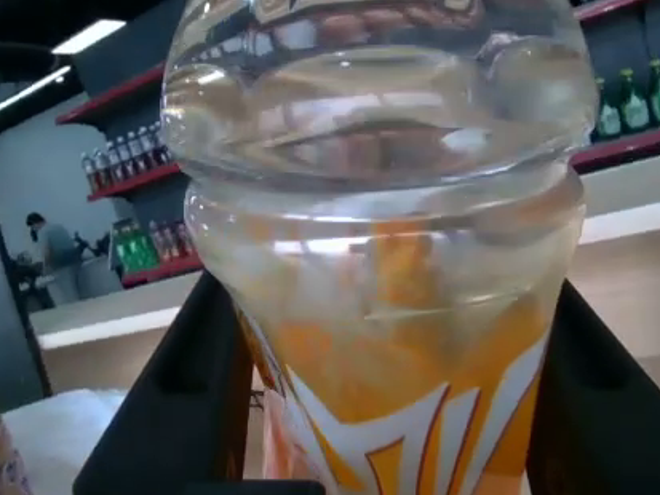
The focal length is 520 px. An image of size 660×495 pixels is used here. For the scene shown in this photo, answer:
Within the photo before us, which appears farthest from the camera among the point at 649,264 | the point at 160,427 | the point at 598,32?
the point at 598,32

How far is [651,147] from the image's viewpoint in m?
1.48

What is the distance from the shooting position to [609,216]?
0.37 metres

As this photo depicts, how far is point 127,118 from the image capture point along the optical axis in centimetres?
203.6

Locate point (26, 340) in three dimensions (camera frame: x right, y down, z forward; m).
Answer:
(-0.362, 0.112, 0.623)

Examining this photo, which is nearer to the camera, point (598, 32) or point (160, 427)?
point (160, 427)

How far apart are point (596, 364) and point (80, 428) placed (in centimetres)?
50.3

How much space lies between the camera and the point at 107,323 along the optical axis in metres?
0.60

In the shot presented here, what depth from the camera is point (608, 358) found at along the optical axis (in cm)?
8.2

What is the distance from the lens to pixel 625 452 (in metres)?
0.07

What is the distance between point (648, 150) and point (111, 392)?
155.9cm

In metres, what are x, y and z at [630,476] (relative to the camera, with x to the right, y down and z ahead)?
(0.037, 0.028, 0.063)

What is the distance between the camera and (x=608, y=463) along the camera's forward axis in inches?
2.57

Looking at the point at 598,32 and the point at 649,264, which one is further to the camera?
the point at 598,32

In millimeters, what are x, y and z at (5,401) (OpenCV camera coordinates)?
(-398, 190, 640)

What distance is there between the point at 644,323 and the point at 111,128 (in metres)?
2.06

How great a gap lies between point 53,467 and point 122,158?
5.559 feet

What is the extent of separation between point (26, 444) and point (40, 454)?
15 mm

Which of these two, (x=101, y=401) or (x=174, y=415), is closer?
(x=174, y=415)

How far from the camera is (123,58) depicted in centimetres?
195.9

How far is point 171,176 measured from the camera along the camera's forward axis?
2.08m

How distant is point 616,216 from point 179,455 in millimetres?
374

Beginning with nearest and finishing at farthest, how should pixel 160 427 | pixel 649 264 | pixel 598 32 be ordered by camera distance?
pixel 160 427, pixel 649 264, pixel 598 32
